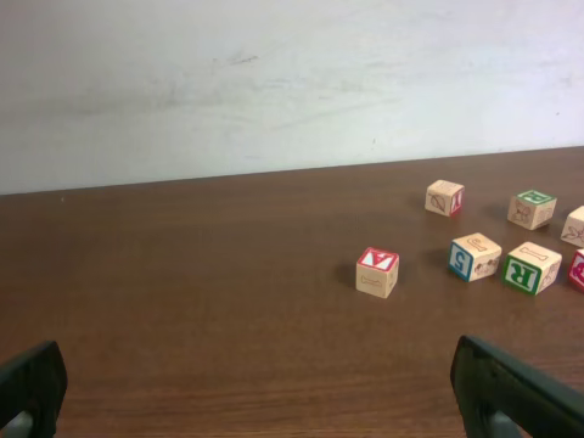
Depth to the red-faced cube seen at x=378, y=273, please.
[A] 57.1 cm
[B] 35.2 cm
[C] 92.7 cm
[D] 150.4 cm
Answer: [B]
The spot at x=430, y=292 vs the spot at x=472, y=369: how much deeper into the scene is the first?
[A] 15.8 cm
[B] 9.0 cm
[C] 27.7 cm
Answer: [C]
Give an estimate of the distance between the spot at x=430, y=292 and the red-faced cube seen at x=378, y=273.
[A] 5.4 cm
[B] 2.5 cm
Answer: [A]
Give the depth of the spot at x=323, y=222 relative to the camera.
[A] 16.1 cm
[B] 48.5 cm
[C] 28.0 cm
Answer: [B]
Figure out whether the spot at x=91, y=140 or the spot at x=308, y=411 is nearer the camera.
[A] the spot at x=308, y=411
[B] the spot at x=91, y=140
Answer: [A]
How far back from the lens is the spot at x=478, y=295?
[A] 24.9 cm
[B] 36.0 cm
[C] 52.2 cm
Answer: [B]
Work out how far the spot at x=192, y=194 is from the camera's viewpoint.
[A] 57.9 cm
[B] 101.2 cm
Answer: [A]
